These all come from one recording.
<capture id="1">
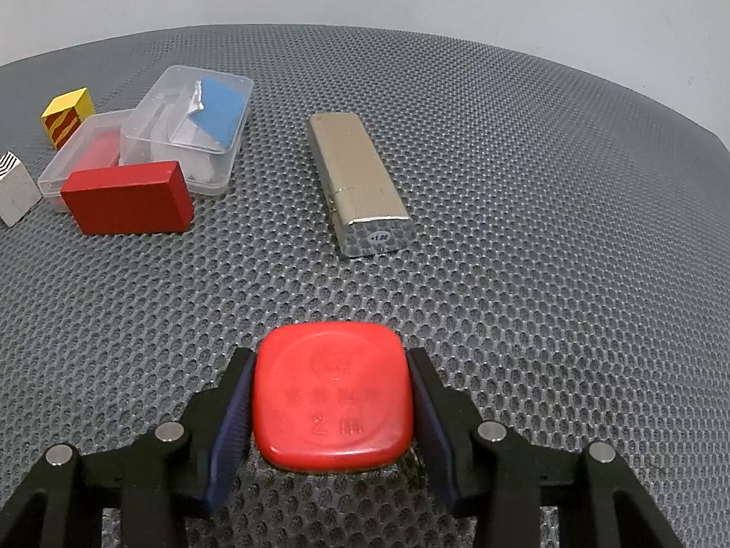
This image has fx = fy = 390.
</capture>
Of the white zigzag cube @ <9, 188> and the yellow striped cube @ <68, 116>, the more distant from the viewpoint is the yellow striped cube.
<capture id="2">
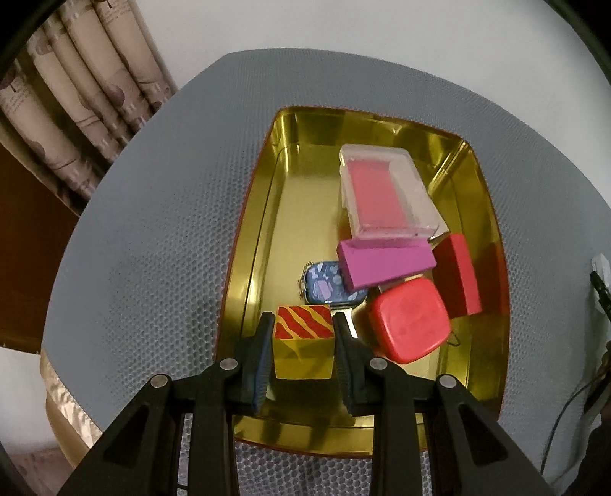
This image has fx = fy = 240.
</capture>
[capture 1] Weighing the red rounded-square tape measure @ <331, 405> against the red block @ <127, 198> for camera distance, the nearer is the red rounded-square tape measure.
